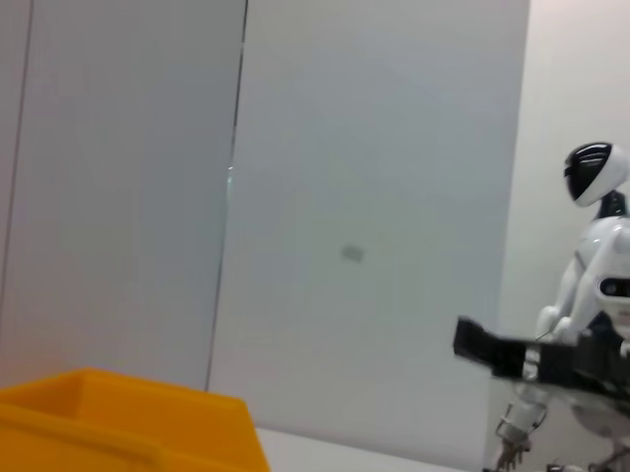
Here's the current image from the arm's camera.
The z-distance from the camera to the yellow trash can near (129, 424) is 59.2cm.
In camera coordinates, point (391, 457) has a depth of 79.2cm.
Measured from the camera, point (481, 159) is 80.0cm away.
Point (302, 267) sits 86.1cm from the camera.
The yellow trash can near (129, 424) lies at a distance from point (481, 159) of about 53.9cm.
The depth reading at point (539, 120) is 227.1cm.
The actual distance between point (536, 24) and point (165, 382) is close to 207.3cm.
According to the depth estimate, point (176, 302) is 79.5cm from the camera.
